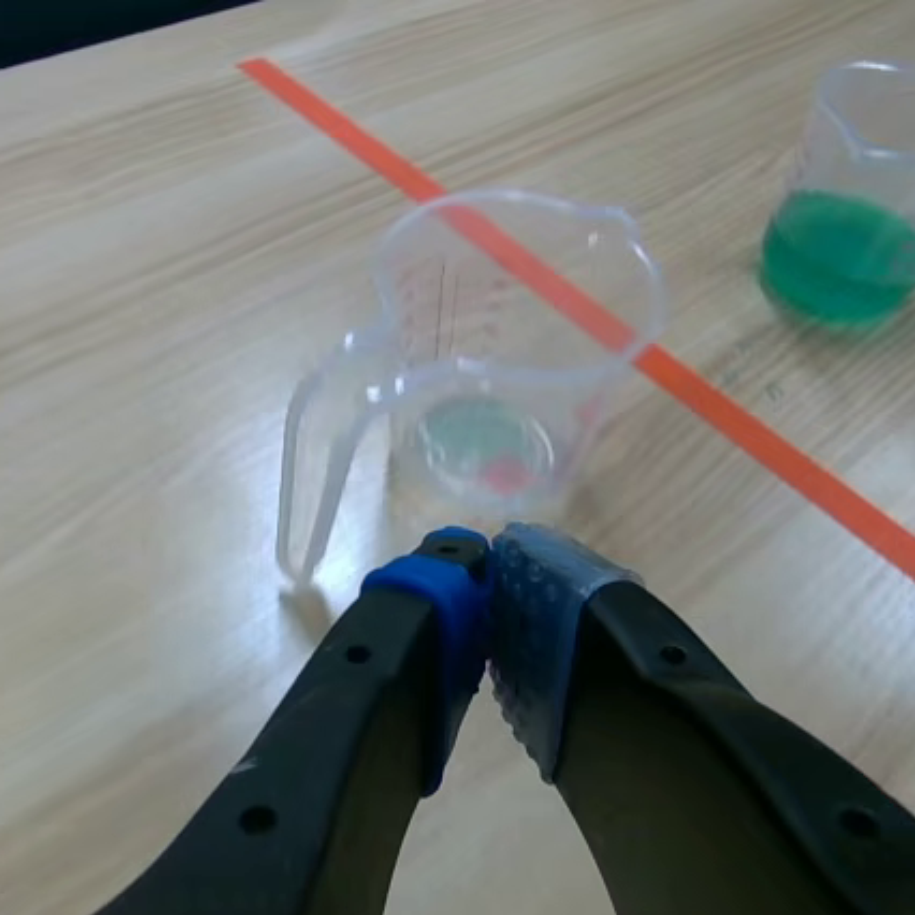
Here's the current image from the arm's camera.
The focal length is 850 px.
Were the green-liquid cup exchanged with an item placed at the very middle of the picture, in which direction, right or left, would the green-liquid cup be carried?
Left.

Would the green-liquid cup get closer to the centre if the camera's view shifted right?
Yes.

